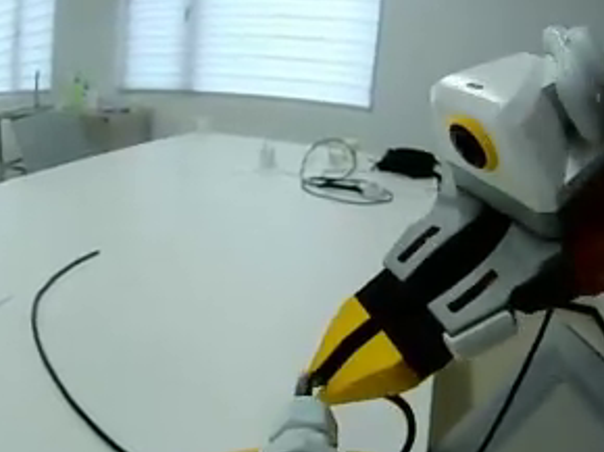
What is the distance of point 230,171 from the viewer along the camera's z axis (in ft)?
4.547

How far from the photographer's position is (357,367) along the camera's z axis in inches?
7.76

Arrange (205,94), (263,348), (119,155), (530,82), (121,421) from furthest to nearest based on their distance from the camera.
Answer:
(205,94), (119,155), (263,348), (121,421), (530,82)

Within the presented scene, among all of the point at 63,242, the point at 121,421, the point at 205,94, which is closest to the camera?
the point at 121,421

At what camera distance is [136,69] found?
275.8cm

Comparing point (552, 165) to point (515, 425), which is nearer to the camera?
point (552, 165)

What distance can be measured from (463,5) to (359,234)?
5.949ft

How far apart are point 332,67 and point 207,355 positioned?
2.194 m

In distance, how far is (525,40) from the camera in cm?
199.6

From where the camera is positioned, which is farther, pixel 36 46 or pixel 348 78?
pixel 36 46

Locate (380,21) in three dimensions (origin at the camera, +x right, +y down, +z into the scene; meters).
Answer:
(0.428, -1.130, 2.222)

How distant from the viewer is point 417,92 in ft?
7.464

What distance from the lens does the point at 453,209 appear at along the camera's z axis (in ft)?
0.743

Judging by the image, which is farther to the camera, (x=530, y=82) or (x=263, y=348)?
(x=263, y=348)

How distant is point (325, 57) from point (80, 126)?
1.379 m

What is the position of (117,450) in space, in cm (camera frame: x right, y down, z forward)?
(-16.4, 19.6, 32.8)

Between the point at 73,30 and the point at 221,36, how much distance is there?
133.4 centimetres

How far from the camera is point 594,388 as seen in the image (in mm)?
243

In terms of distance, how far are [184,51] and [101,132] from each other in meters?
0.747

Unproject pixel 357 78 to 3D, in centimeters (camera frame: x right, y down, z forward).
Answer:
(30.8, -83.2, 236.5)

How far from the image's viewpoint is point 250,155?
1.728 metres

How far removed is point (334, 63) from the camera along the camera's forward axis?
93.73 inches

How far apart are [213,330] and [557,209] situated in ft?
1.492
